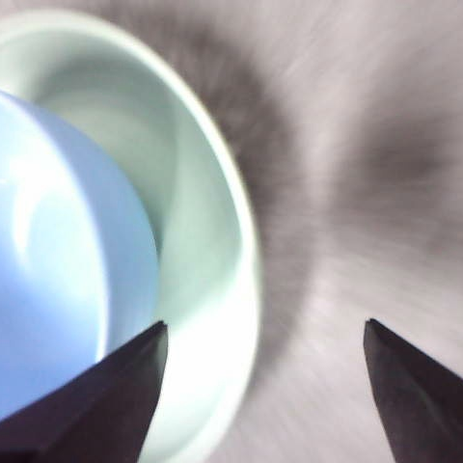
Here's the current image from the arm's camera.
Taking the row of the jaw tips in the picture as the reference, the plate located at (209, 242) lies above it.
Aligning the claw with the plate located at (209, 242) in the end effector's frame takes 22 millimeters left and 6 millimeters up.
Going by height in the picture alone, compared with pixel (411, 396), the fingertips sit higher.
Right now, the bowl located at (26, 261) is 138 millimeters from the gripper tips.
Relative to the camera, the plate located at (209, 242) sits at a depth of 169 millimeters.
